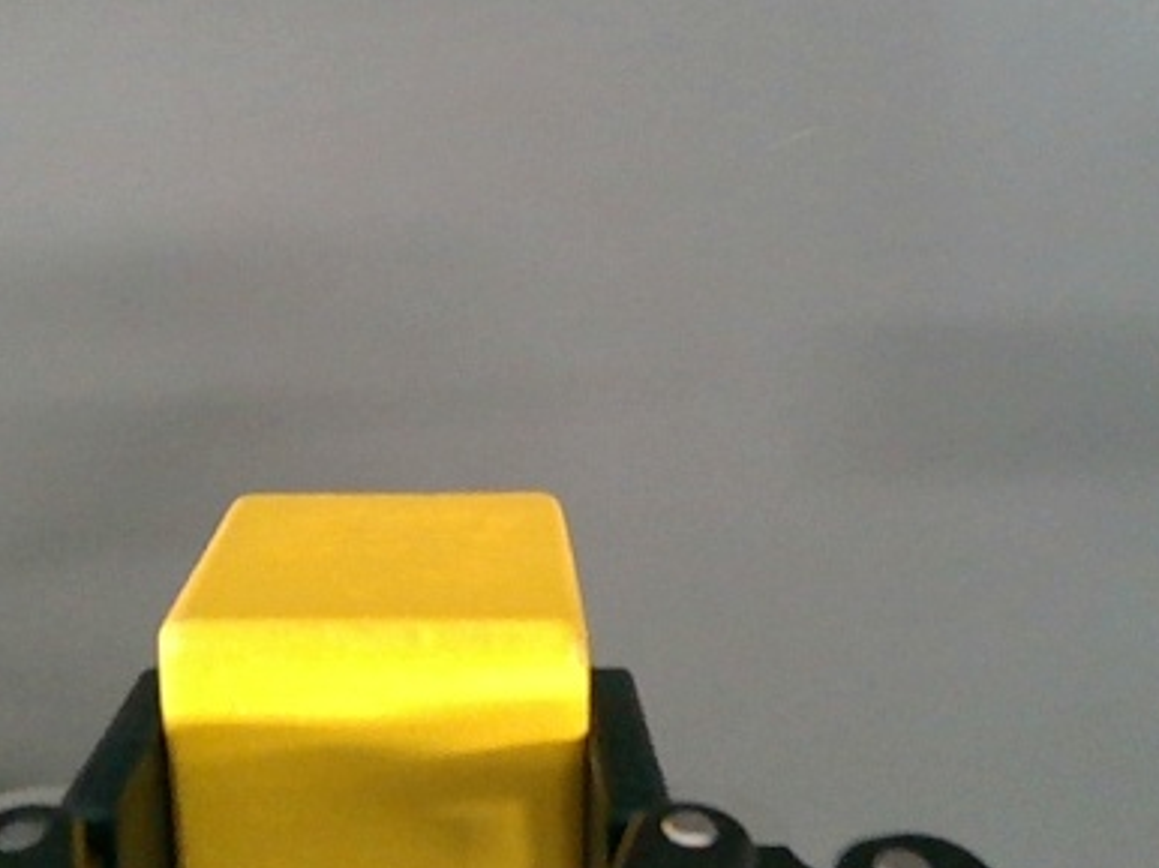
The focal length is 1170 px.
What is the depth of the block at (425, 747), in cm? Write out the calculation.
Actual size ≈ 4.8 cm
Edges: (169, 747), (584, 747)
Apparent size = 584 − 169 = 415 px
Depth = focal length × actual size / apparent size = 1170 × 4.8 / 415 = 13.5 cm
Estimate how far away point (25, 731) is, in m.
0.500
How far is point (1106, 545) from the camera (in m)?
0.424
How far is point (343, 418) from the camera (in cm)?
44.1
